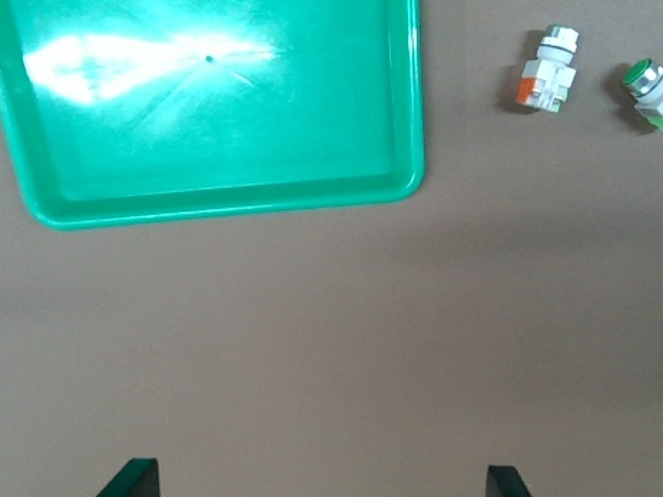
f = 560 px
What's the range from the camera to the white buttons near <547, 75>? Round it.
=> 44 cm
Which of the surface at <105, 78> and the surface at <13, 450> is at the greater distance from the camera?
=> The surface at <13, 450>
What's the distance to the surface at <123, 37> from the camera position? Round it.
=> 46 cm
Give me the range from the camera to the green tray near <212, 66>. Round it.
=> 47 cm
what is distance between the surface at <123, 37> and the green tray near <212, 66>
Round it.
=> 7 cm
